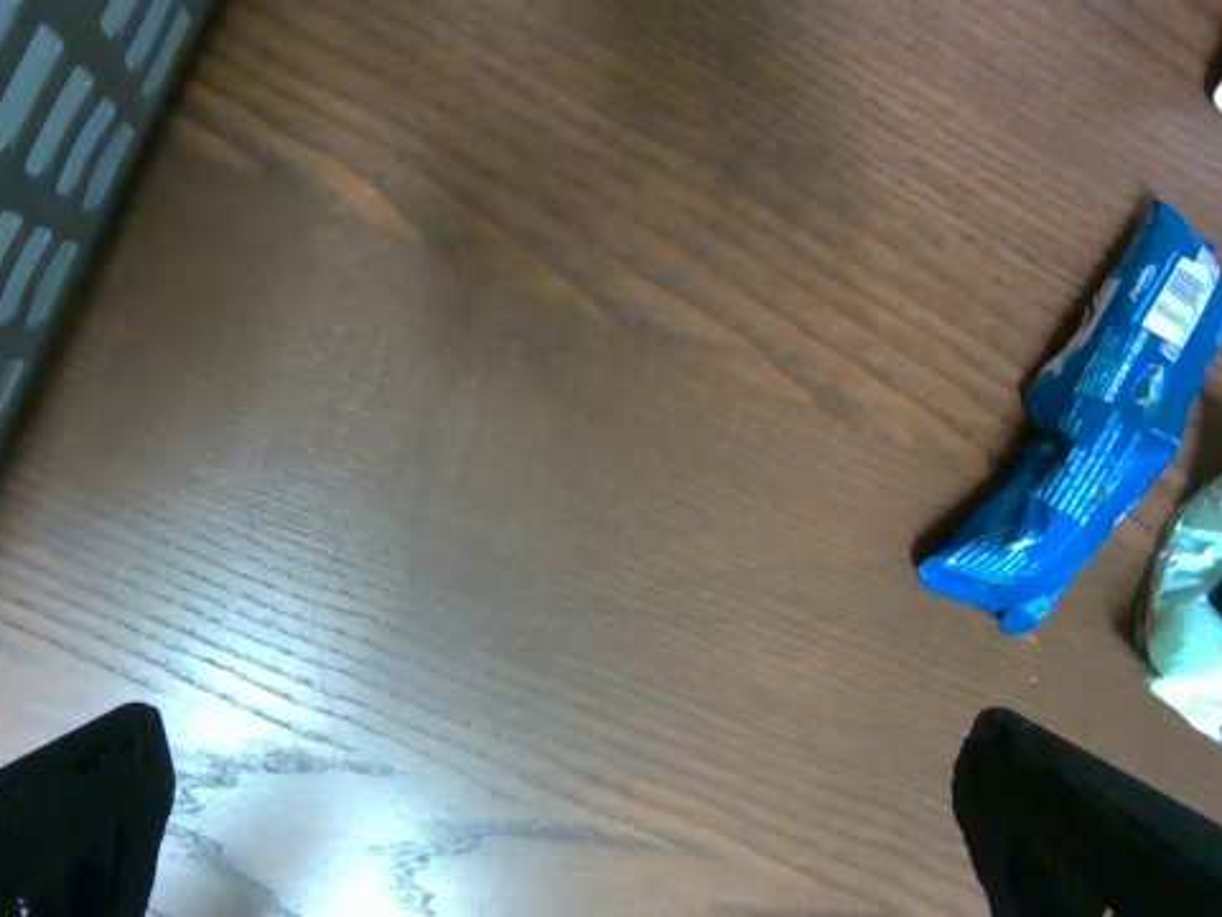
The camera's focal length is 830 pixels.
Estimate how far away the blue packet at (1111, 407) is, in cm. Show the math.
Physical size: about 16.1 cm
Endpoints: (975, 604), (1216, 257)
Size in the image = sqrt((1216 - 975)^2 + (604 - 257)^2) = 422 px
Depth = focal length * physical size / size in the image = 830 * 16.1 / 422 = 31.7 cm
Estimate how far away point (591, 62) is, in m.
0.295
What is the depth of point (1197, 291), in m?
0.308
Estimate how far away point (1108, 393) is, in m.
0.299
